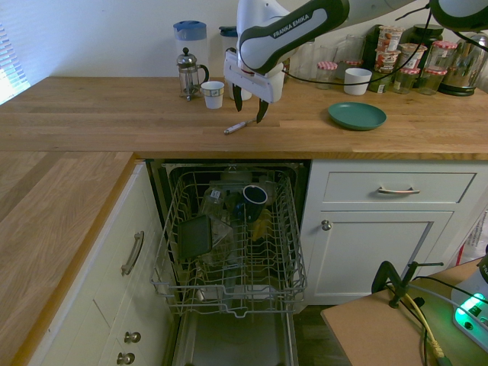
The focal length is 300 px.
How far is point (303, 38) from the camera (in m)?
0.587
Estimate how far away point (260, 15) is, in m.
0.704
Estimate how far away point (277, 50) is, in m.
0.628
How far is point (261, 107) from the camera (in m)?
0.888
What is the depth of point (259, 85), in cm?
83.5
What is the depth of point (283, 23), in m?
0.591
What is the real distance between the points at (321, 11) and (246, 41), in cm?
17.0
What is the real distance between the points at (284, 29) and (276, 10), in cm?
13.2
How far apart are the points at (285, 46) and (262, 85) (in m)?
0.219
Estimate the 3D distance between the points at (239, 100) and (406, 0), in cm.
53.2
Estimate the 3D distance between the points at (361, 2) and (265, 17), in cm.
24.9
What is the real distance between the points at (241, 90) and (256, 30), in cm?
30.1
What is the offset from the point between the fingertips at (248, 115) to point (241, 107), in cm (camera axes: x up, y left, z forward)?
3.0, 2.4, 1.4
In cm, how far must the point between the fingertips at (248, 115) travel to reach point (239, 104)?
4.7
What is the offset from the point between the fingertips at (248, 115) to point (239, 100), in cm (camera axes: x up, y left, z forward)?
4.5, 2.9, -1.2
